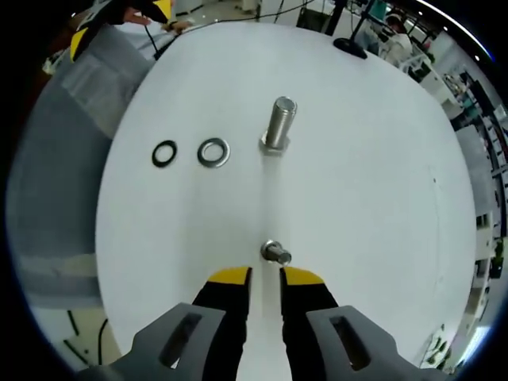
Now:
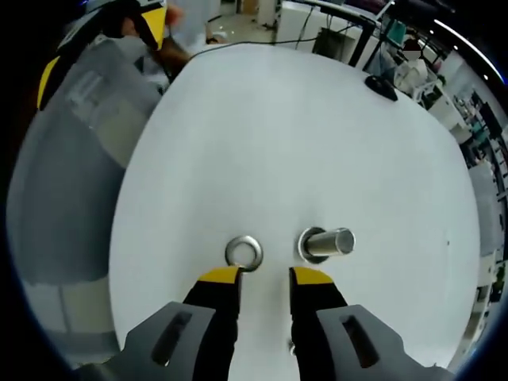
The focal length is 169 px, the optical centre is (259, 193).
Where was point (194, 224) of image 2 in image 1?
[180, 135]
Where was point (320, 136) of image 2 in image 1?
[286, 75]
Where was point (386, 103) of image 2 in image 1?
[357, 62]
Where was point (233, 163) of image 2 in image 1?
[214, 94]
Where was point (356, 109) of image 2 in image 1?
[323, 61]
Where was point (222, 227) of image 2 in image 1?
[203, 133]
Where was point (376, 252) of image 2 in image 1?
[350, 161]
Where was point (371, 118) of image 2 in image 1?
[338, 68]
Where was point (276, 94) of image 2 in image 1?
[250, 53]
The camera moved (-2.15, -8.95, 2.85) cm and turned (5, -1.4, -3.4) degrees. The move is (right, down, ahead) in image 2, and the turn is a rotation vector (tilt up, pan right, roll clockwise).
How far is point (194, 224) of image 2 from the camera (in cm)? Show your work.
In image 1: (180, 135)
Lens distortion: too large to triangulate
Depth by eye ≈ 15.6 cm
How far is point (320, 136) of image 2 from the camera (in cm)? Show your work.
In image 1: (286, 75)
Lens distortion: too large to triangulate
Depth by eye ≈ 20.4 cm
